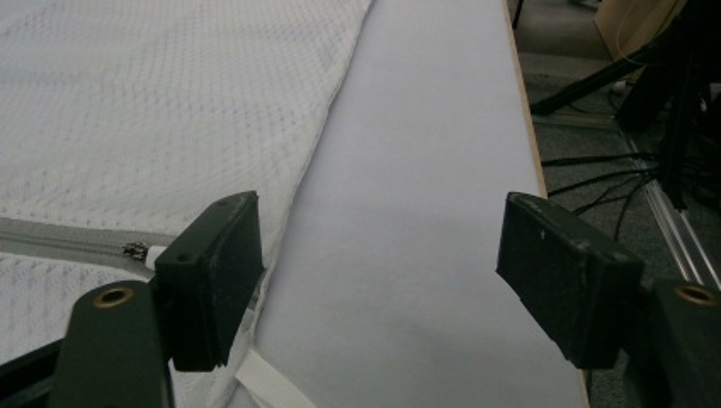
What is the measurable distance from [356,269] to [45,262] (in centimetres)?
13.4

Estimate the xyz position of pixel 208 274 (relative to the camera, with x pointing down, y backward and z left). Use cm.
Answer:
(1.3, -6.8, 2.8)

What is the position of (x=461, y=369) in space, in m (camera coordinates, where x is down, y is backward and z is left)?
(0.061, -0.135, -0.037)

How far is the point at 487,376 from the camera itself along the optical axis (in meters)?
0.13

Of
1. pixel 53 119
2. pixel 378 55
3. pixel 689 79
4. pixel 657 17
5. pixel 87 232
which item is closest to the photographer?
pixel 87 232

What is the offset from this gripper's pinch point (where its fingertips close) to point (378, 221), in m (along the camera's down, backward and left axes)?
(0.002, -0.068, 0.000)

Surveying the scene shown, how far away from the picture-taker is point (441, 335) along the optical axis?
14.4 cm

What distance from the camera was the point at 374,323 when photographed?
0.15 meters

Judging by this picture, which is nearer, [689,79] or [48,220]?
[48,220]

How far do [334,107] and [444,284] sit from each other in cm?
13.2

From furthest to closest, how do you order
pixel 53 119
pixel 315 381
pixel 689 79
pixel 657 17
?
pixel 657 17 > pixel 689 79 > pixel 53 119 > pixel 315 381

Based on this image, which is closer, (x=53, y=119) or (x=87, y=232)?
(x=87, y=232)

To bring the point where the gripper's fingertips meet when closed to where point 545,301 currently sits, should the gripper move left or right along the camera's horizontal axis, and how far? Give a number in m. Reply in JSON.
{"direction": "right", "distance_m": 0.035}

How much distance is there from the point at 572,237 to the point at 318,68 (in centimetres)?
20.7

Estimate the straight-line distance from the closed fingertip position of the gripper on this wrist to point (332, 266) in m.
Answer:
0.06

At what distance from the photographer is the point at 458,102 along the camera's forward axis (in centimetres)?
23.8

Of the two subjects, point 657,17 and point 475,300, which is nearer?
point 475,300

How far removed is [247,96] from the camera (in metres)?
0.23

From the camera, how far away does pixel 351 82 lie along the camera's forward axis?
0.25m

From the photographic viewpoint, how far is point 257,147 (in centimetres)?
20.0

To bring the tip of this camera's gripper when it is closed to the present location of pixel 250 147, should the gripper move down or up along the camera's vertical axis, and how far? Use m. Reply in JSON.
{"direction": "up", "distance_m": 0.037}

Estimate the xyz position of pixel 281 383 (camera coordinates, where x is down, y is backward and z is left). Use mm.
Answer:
(65, -133, 28)

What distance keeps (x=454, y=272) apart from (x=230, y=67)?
20.0 centimetres

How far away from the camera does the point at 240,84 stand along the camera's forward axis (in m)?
0.24

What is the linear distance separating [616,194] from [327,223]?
1.28m

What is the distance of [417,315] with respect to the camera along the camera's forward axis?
15.0 centimetres

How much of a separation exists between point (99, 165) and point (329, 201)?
0.12 meters
